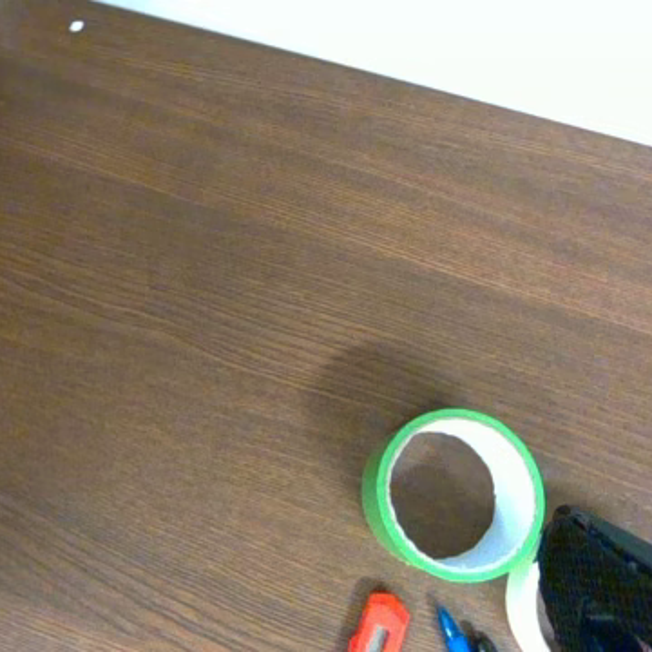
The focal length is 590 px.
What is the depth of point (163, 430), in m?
0.374
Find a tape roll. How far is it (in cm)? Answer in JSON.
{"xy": [508, 542], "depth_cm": 32.0}
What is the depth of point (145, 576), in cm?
34.8
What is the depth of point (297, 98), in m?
0.450
